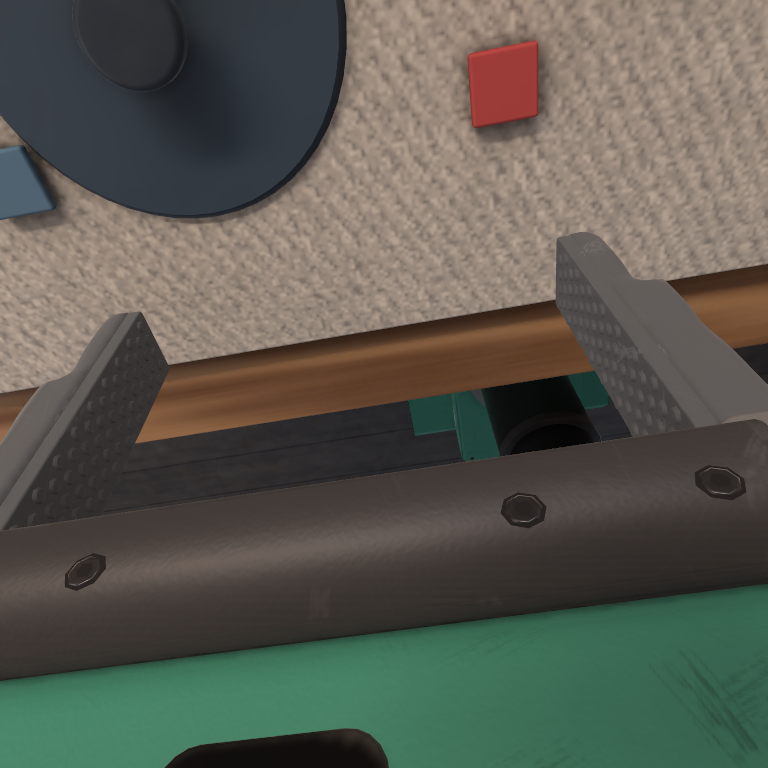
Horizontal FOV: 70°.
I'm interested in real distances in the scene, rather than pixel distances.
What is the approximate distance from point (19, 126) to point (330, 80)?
169mm

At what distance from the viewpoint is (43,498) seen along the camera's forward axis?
0.10 metres

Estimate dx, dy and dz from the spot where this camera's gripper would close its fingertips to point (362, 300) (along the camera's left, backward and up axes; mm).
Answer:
(5, -222, 35)

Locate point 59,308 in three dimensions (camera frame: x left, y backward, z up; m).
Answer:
(0.216, -0.367, 0.050)

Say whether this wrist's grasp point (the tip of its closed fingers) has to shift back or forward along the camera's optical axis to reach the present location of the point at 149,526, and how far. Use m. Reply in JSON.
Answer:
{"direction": "back", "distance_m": 0.083}

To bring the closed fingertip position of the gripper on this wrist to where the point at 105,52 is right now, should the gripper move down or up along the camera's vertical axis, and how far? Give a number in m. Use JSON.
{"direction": "up", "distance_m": 0.130}

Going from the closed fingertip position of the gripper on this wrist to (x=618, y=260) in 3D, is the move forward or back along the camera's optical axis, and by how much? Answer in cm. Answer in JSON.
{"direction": "back", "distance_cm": 2.5}

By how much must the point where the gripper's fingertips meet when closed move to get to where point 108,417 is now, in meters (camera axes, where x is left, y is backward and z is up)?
(0.054, 0.025, -0.029)

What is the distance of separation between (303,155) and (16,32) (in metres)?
0.15

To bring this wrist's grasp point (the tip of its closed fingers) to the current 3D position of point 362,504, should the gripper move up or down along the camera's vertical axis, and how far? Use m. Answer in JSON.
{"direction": "down", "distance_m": 0.035}

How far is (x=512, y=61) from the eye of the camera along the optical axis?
283 millimetres

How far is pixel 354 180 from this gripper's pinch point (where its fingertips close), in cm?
19.9

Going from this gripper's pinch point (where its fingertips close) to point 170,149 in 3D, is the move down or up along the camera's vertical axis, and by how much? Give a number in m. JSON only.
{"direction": "up", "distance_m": 0.109}

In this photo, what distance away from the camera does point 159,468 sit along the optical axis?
154.1 centimetres

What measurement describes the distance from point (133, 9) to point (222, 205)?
4.06 inches

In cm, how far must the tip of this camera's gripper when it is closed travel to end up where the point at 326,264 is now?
21.4

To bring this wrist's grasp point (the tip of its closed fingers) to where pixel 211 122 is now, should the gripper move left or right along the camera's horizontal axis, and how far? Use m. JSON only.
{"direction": "left", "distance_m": 0.084}

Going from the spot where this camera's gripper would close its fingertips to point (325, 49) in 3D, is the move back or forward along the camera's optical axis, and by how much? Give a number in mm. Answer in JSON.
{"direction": "forward", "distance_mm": 128}

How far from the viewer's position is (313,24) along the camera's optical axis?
27.3 centimetres

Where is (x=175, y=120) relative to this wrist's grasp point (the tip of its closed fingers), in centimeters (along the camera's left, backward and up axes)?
(10.3, -14.5, 12.0)
